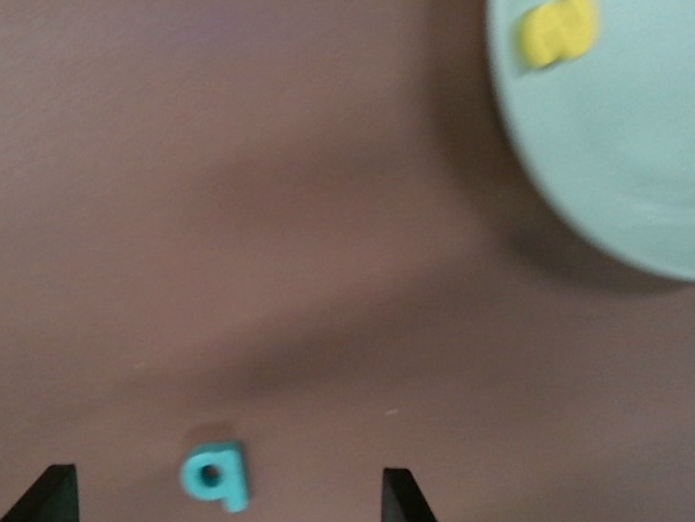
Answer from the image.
How far ahead of the fingertips, in the direction they point, is the green plate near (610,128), in centimetres? Leave out the unit.
=> 4.3
In tool terms, how much left/right and up/down until the tool tip points at the green plate, in centimetres? Leave out the unit. Positive means right and up.
=> (13.5, 11.2)
